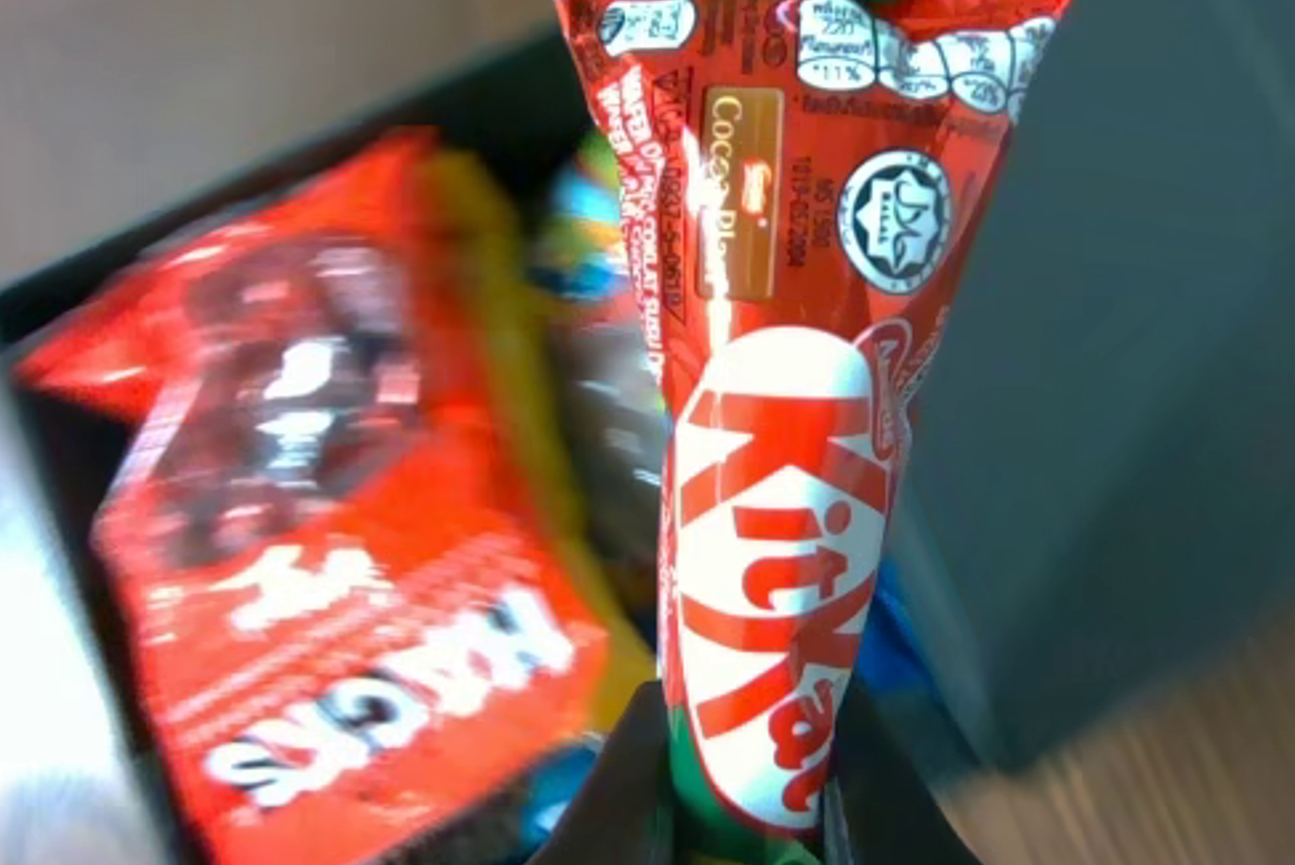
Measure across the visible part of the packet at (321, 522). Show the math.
Physical size ≈ 14.3 cm
Edges: (218, 230), (430, 827)
Size in pixels = sqrt((430 - 218)^2 + (827 - 230)^2) = 634 px
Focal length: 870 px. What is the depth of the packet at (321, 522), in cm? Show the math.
Distance from the camera = focal length * physical size / size in pixels = 870 * 14.3 / 634 = 19.6 cm
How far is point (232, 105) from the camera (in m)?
0.288
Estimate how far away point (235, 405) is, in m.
0.189
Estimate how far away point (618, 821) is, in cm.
6.5
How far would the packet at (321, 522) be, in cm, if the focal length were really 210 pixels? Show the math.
Distance from the camera = focal length * physical size / size in pixels = 210 * 14.3 / 634 = 4.7 cm
